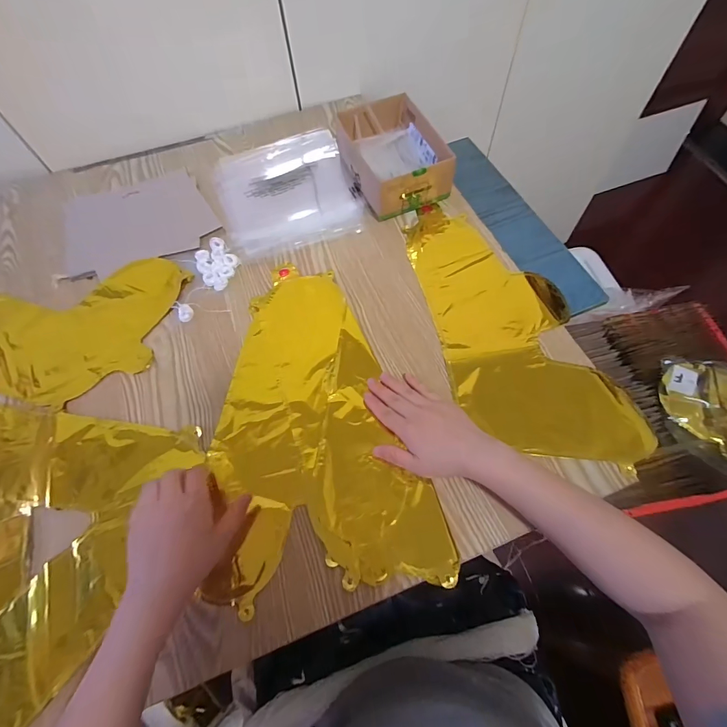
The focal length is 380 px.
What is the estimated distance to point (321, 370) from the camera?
1.579ft

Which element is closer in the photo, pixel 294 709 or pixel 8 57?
pixel 294 709

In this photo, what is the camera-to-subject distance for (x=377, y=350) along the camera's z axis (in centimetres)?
49.2

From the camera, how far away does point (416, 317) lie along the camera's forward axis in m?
0.513

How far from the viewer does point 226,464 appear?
1.420 feet

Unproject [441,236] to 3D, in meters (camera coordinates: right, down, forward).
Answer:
(0.116, -0.190, 0.571)

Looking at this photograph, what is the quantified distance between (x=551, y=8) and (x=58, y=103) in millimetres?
1281

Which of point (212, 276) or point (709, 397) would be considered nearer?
point (212, 276)

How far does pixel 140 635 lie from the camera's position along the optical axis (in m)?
0.294

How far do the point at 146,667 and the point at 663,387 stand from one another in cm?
85.4

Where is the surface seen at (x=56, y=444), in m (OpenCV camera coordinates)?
(-0.358, 0.095, 0.447)

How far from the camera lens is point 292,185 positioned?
64.9 cm

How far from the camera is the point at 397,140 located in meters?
0.634

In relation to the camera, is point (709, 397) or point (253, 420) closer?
point (253, 420)

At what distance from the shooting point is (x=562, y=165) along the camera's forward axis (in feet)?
4.335

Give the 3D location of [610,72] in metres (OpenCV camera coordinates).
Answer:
(0.698, -0.823, 1.083)

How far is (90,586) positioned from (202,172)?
613 millimetres

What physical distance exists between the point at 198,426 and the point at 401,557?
0.893 feet

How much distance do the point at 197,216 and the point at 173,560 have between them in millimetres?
601

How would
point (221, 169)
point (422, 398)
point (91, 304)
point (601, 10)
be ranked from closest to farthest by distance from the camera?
1. point (422, 398)
2. point (91, 304)
3. point (221, 169)
4. point (601, 10)

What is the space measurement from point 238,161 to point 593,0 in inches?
43.03

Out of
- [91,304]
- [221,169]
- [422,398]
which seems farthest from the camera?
[221,169]

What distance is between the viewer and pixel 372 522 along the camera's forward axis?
39.8cm
